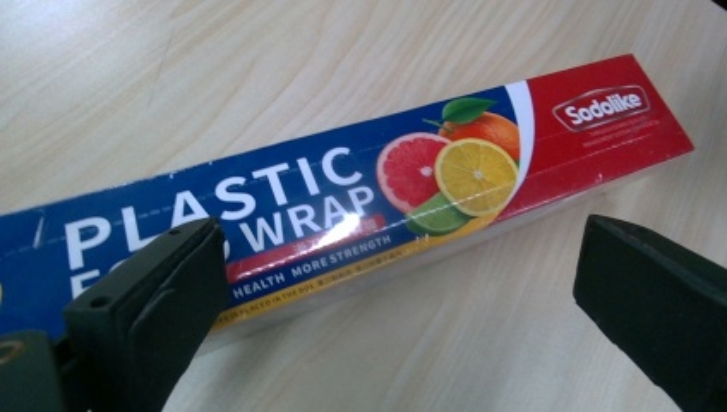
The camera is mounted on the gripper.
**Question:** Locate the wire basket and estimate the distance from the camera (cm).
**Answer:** I don't see any wire basket in this image.

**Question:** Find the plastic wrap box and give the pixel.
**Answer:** [360, 206]

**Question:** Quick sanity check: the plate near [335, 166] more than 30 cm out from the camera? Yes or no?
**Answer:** I'd need a view that shows the plate, and this one doesn't.

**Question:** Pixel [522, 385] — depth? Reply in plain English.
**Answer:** Pixel [522, 385] has a depth from the camera of 16 cm.

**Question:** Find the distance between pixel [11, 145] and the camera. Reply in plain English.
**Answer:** The camera depth at pixel [11, 145] is 15 cm.

